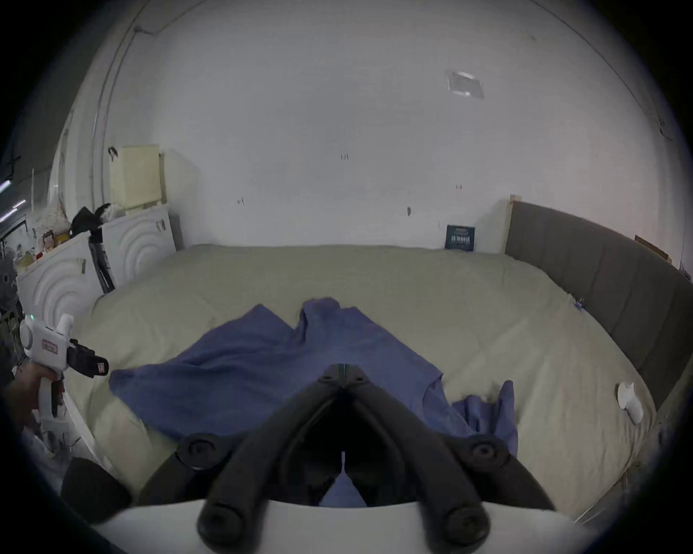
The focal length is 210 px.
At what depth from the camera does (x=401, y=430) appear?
54 millimetres

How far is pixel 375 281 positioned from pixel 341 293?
0.130m

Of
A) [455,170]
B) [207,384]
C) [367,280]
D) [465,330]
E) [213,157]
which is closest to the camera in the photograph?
[207,384]

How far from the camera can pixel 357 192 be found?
1.004 meters

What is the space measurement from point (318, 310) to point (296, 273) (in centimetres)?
27.7

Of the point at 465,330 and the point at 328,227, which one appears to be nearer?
the point at 465,330

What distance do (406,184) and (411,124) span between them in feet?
1.081

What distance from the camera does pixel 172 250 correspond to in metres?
1.110

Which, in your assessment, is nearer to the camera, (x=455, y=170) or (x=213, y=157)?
(x=455, y=170)

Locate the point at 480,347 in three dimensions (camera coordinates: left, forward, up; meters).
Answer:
(-0.280, 0.354, -0.146)

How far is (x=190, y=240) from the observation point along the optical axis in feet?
4.076

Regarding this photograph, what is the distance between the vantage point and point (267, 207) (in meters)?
1.088

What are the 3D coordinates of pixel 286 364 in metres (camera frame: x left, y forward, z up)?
(0.107, 0.335, -0.155)

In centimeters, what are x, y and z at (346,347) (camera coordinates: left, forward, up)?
(0.1, 37.4, -13.3)

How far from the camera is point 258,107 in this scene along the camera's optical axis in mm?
837

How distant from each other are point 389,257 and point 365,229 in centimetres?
28.3

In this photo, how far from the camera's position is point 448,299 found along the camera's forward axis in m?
0.532

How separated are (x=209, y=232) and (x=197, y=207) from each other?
0.687ft

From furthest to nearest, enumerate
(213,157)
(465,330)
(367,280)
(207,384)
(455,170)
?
(213,157), (455,170), (367,280), (465,330), (207,384)

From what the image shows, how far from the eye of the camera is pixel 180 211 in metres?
1.154

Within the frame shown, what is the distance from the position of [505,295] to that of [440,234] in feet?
1.970

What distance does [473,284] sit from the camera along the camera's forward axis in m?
0.602

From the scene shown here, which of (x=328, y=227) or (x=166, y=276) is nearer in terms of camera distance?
(x=166, y=276)
